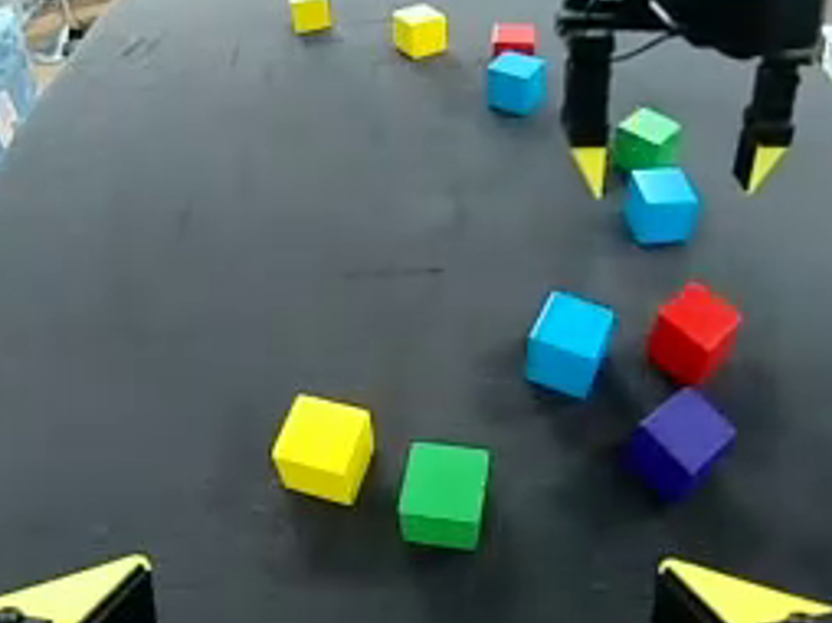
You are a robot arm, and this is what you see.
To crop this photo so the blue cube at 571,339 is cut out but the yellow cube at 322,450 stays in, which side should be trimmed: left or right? Right.
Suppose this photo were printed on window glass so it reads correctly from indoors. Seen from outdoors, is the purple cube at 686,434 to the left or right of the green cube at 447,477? Left.
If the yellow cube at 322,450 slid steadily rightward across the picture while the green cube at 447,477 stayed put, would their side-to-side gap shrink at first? Yes.
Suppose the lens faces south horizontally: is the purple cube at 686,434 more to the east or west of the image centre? West.
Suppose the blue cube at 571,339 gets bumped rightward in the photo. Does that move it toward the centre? No.
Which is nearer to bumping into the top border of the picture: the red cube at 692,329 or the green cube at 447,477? The red cube.
